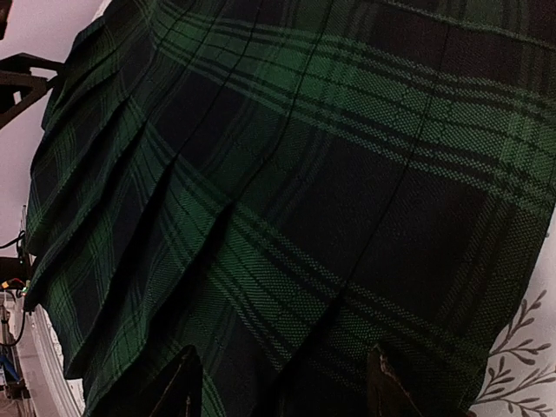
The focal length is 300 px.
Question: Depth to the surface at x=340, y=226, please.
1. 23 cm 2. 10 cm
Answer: 2

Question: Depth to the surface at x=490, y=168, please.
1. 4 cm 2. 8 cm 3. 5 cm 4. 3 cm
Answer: 2

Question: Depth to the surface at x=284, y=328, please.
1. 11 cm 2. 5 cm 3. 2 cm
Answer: 1

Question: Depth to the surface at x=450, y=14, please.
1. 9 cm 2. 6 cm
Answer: 1

